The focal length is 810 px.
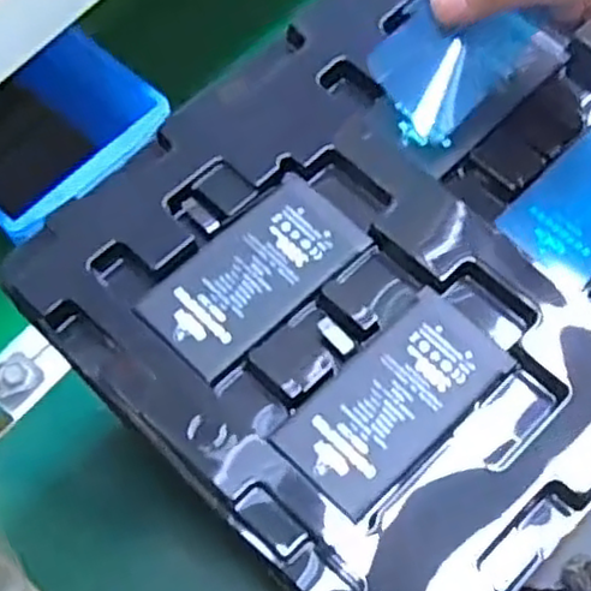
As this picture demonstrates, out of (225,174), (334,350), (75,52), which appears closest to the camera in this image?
(334,350)

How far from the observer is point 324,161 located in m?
0.338

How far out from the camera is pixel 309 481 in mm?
273

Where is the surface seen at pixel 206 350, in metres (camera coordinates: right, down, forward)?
(-0.033, 0.021, 0.300)

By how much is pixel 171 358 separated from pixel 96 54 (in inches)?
13.86

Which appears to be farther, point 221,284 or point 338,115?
point 338,115

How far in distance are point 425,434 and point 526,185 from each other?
0.114 meters

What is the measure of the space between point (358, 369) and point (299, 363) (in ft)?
0.072

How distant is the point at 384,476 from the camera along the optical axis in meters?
0.277

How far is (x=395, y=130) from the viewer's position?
1.134ft

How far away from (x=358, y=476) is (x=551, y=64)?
0.653 ft

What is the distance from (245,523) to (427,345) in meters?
0.094

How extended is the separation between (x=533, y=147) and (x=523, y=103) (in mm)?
22

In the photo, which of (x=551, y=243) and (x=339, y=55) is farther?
(x=339, y=55)

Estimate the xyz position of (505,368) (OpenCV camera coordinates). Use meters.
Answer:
(0.078, 0.027, 0.297)

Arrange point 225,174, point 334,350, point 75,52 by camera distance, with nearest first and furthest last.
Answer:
point 334,350, point 225,174, point 75,52

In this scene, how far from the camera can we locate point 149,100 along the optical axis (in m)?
0.566

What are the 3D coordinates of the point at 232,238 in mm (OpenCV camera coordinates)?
(-24, -21, 324)

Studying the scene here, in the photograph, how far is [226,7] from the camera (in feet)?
3.605

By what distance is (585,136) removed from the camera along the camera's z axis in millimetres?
340

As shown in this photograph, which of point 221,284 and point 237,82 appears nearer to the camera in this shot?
point 221,284

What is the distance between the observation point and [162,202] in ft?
1.065

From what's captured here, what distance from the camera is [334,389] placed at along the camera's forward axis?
0.292 meters
